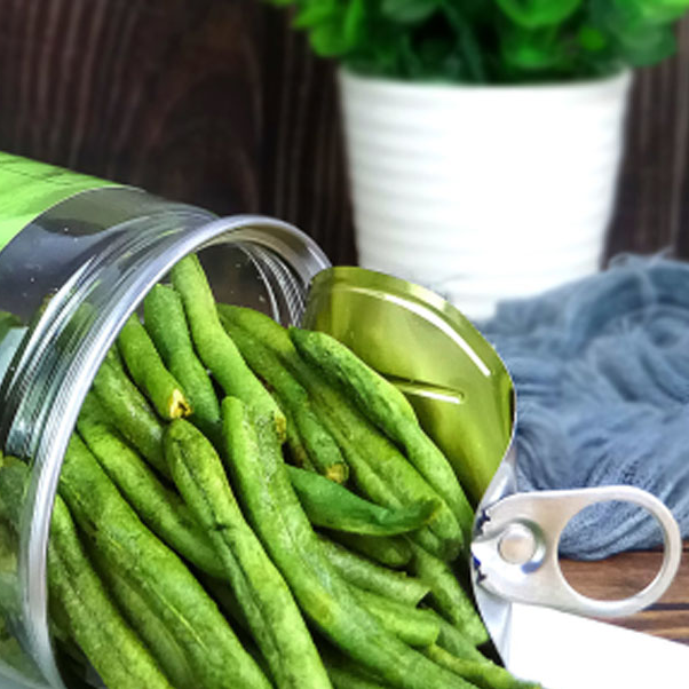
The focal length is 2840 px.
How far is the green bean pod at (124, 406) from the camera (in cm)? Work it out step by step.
Edges: (98, 369), (170, 477)
Actual size ≈ 2.2 cm
Apparent size = sqrt((170 - 98)^2 + (477 - 369)^2) = 130 px
Distance from the camera = focal length * actual size / apparent size = 2840 * 2.2 / 130 = 48.1 cm
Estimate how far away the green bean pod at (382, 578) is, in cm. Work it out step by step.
Edges: (321, 545), (429, 592)
Actual size ≈ 2.0 cm
Apparent size = sqrt((429 - 321)^2 + (592 - 545)^2) = 118 px
Distance from the camera = focal length * actual size / apparent size = 2840 * 2.0 / 118 = 48.1 cm
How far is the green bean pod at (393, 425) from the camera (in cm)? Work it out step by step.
Edges: (291, 329), (470, 534)
Actual size ≈ 4.7 cm
Apparent size = sqrt((470 - 291)^2 + (534 - 329)^2) = 272 px
Distance from the camera = focal length * actual size / apparent size = 2840 * 4.7 / 272 = 49.1 cm
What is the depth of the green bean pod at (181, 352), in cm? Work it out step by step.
Edges: (154, 286), (213, 439)
Actual size ≈ 2.9 cm
Apparent size = sqrt((213 - 154)^2 + (439 - 286)^2) = 164 px
Distance from the camera = focal length * actual size / apparent size = 2840 * 2.9 / 164 = 50.2 cm
